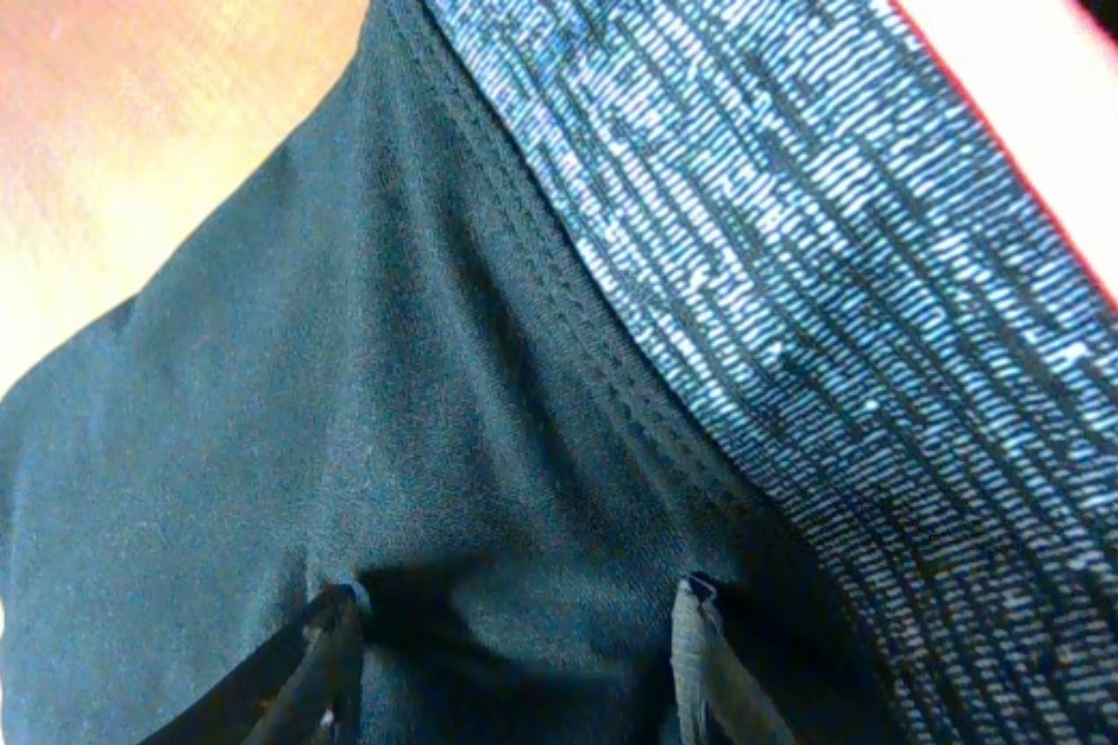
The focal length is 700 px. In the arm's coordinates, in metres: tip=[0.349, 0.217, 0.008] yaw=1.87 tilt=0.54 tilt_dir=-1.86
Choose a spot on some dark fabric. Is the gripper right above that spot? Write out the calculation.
Dark fabric: pixel (477, 368)
Where the gripper would land: (542, 611)
Error right in the picture ≈ -0.012 m
Error up in the picture ≈ 0.035 m
Picture right, in the arm's axes = (cos(yaw), sin(yaw)) = (cos(1.87), sin(1.87)) = (-0.295, 0.956)
Picture up, in the arm's axes = (-sin(yaw), cos(yaw)) = (-0.956, -0.295)
Move = error right × picture right + error up × picture up = -0.012 × (-0.295, 0.956) + 0.035 × (-0.956, -0.295) = (-0.030, -0.022) m
Goal = tip + move = (0.349, 0.217) + (-0.030, -0.022) = (0.319, 0.195) m
Distance to move = √((-0.030)² + (-0.022)²) = 0.037 m
Lined up (within 0.02 m)? 0.037 ≥ 0.02, so no
